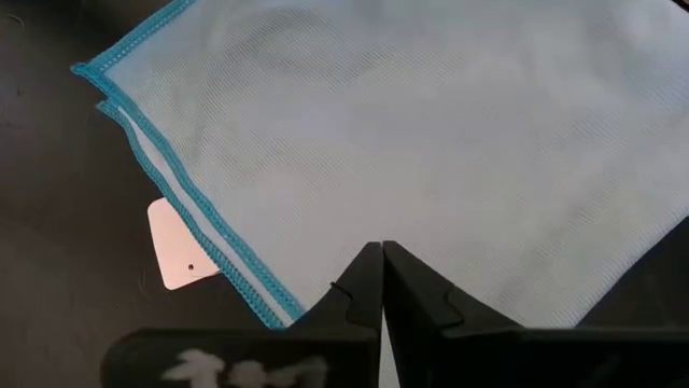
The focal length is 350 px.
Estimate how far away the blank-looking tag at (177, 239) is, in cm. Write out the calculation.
True span ≈ 5.0 cm
Edge pixels: (162, 199), (193, 281)
Span in pixels = √((193 - 162)² + (281 - 199)²) = 88 px
Distance = focal length × true span / span in pixels = 350 × 5.0 / 88 = 19.9 cm
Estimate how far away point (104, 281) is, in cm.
19.2
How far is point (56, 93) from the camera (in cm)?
22.2
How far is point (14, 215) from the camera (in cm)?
21.0
